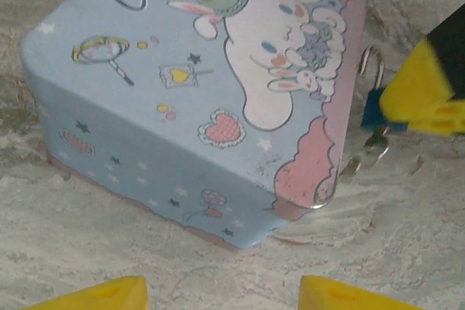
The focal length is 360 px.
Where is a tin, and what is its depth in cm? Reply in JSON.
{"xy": [196, 99], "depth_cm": 13.7}
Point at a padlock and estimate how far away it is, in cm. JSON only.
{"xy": [371, 114], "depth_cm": 20.2}
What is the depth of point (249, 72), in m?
0.153
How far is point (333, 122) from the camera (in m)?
0.155
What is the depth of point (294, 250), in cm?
20.4
